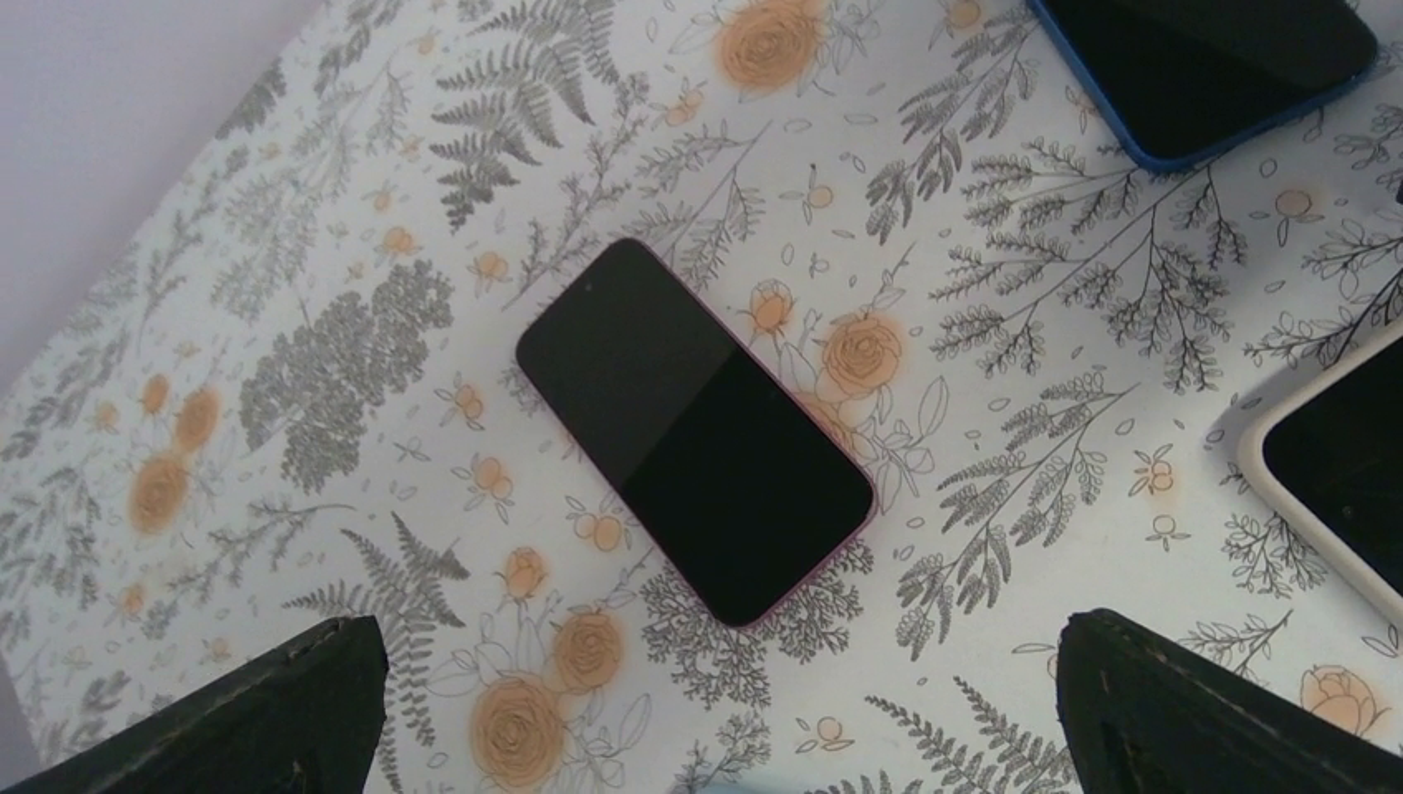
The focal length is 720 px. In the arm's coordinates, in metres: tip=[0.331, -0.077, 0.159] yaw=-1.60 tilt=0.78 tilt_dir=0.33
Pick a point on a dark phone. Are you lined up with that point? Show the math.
Dark phone: pixel (1332, 447)
Where the gripper would land if lowered vertically: (872, 622)
Error right in the image ≈ 0.128 m
Error up in the image ≈ 0.046 m
Image right, in the arm's axes = (cos(yaw), sin(yaw)) = (cos(-1.60), sin(-1.60)) = (-0.029, -1.000)
Image up, in the arm's axes = (-sin(yaw), cos(yaw)) = (1.000, -0.029)
Move = error right × image right + error up × image up = 0.128 × (-0.029, -1.000) + 0.046 × (1.000, -0.029) = (0.042, -0.129) m
New position = tip + move = (0.331, -0.077) + (0.042, -0.129) = (0.373, -0.206) m
Length of the move = √(0.042² + (-0.129)²) = 0.136 m
Lined up (within 0.02 m)? 0.136 ≥ 0.02, so no
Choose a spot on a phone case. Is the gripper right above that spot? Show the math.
Phone case: pixel (1249, 450)
Where the gripper would land if lowered vertically: (872, 622)
Error right in the image ≈ 0.111 m
Error up in the image ≈ 0.047 m
Image right, in the arm's axes = (cos(yaw), sin(yaw)) = (cos(-1.60), sin(-1.60)) = (-0.029, -1.000)
Image up, in the arm's axes = (-sin(yaw), cos(yaw)) = (1.000, -0.029)
Move = error right × image right + error up × image up = 0.111 × (-0.029, -1.000) + 0.047 × (1.000, -0.029) = (0.044, -0.112) m
New position = tip + move = (0.331, -0.077) + (0.044, -0.112) = (0.375, -0.189) m
Length of the move = √(0.044² + (-0.112)²) = 0.120 m
Lined up (within 0.02 m)? 0.120 ≥ 0.02, so no
